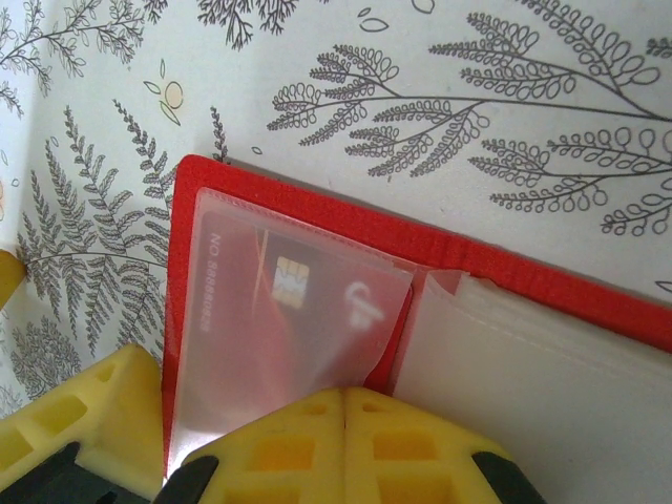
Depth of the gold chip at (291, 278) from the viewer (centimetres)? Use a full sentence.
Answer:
Measured from the camera, the gold chip at (291, 278) is 9.5 centimetres away.
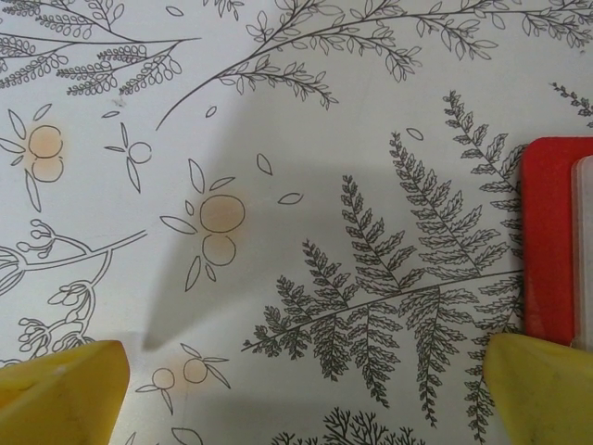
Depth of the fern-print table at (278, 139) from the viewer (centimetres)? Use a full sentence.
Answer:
Measured from the camera, the fern-print table at (278, 139) is 10.2 centimetres away.
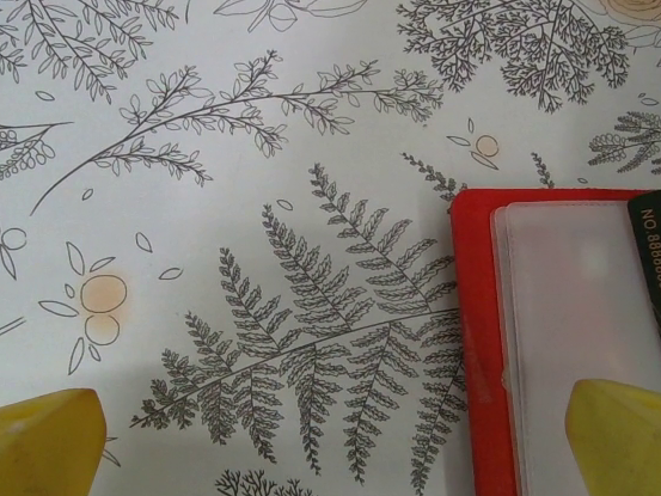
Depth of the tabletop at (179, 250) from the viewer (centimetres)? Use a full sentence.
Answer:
Measured from the camera, the tabletop at (179, 250) is 13.6 centimetres away.
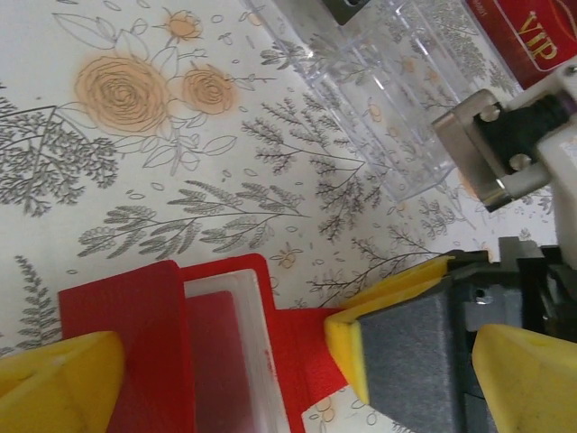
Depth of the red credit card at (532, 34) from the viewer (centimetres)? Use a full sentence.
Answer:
Measured from the camera, the red credit card at (532, 34) is 20.4 centimetres away.
